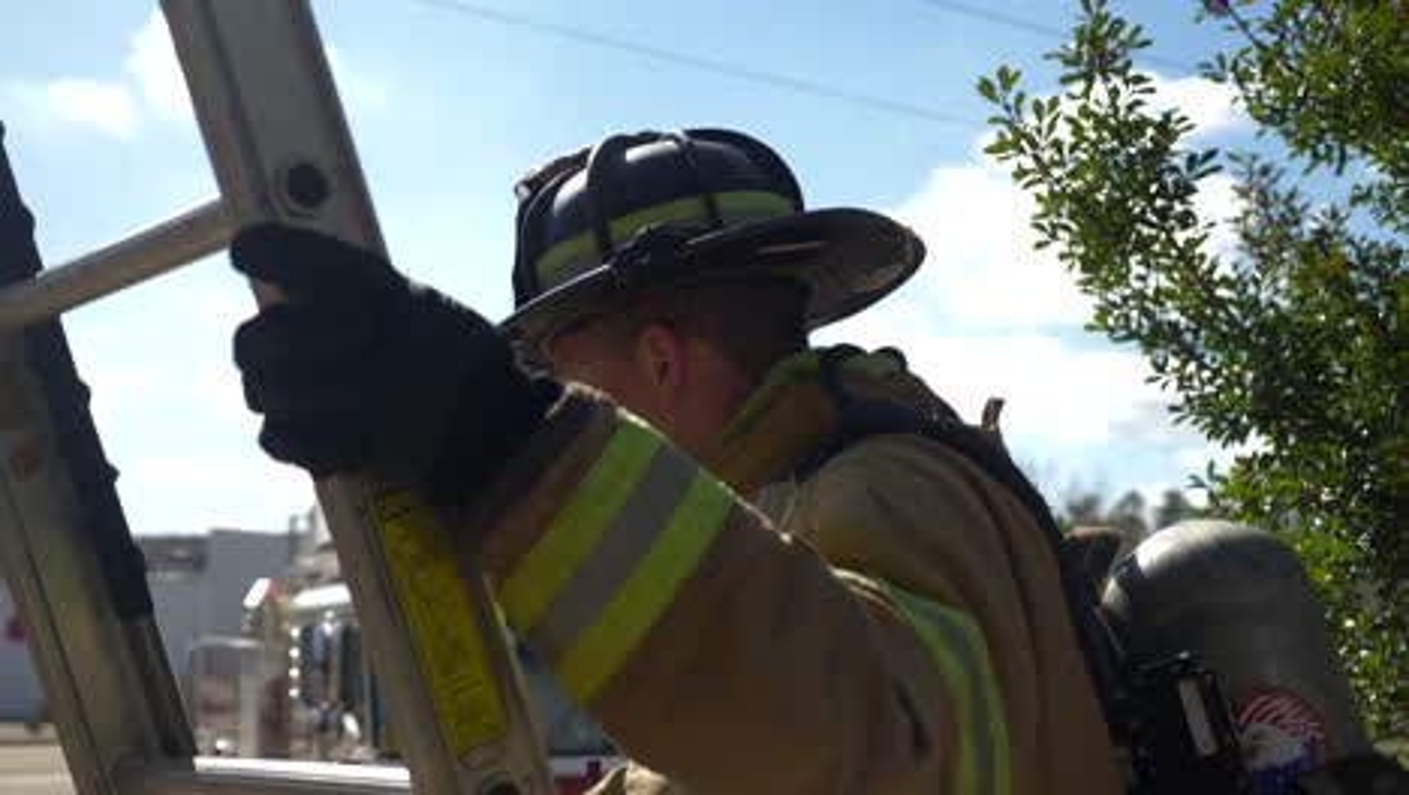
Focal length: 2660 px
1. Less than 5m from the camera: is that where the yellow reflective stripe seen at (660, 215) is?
Yes.
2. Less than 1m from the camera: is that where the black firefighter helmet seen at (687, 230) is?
No.
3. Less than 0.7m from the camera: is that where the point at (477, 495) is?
No.
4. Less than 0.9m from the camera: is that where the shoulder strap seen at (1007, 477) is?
No.
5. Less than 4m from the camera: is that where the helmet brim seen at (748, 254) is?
Yes.
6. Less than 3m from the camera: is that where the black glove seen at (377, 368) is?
Yes.
